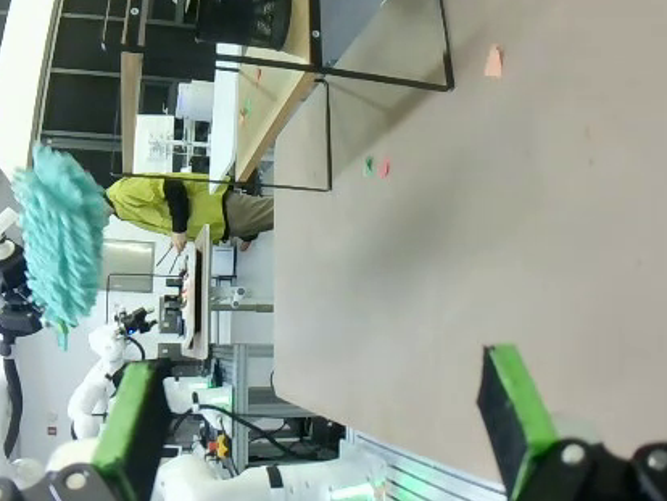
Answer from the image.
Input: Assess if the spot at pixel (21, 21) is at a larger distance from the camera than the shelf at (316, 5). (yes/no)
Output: yes
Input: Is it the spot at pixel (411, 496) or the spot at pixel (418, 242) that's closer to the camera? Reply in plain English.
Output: That would be the spot at pixel (418, 242).
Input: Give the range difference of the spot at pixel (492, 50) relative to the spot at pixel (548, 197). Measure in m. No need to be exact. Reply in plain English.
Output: The spot at pixel (492, 50) sits 0.07 m further back.
